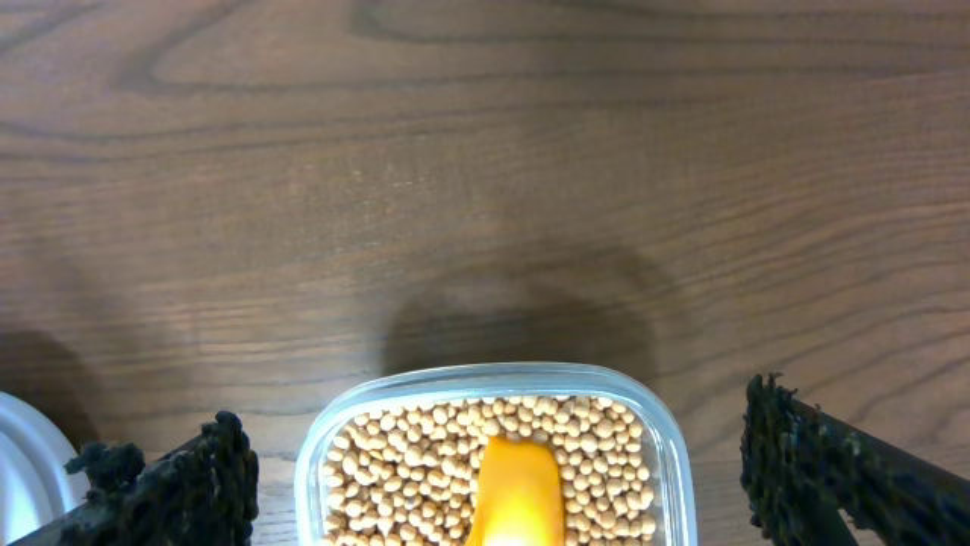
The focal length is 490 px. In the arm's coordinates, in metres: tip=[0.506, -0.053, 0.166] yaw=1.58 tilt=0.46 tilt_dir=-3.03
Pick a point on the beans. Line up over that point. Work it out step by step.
Beans: at (402, 457)
Spot straight below the gripper: (494, 362)
Gap right in the image ≈ -0.039 m
Gap up in the image ≈ -0.043 m
Image right, in the arm's axes = (cos(yaw), sin(yaw)) = (cos(1.58), sin(1.58)) = (-0.009, 1.000)
Image up, in the arm's axes = (-sin(yaw), cos(yaw)) = (-1.000, -0.009)
Move = gap right × image right + gap up × image up = -0.039 × (-0.009, 1.000) + (-0.043) × (-1.000, -0.009) = (0.043, -0.039) m
New position = tip + move = (0.506, -0.053) + (0.043, -0.039) = (0.549, -0.092) m
Length of the move = √(0.043² + (-0.039)²) = 0.058 m
Lined up already (within 0.02 m)? 0.058 ≥ 0.02, so no
